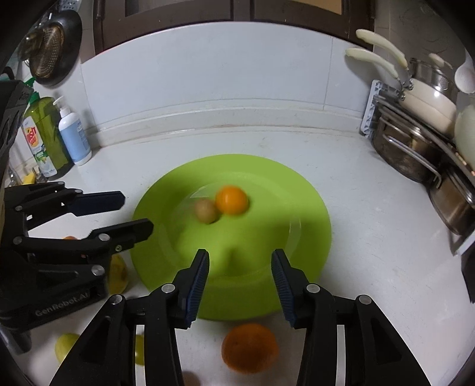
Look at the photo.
the brown fruit width (inches) ... 1.0
the brown fruit distance from lens (inches) ... 7.5
straight-line distance the orange at column 250, row 347 to the brown fruit at column 207, row 210 (inches) ... 5.4
the orange z-depth (inches) ... 3.6
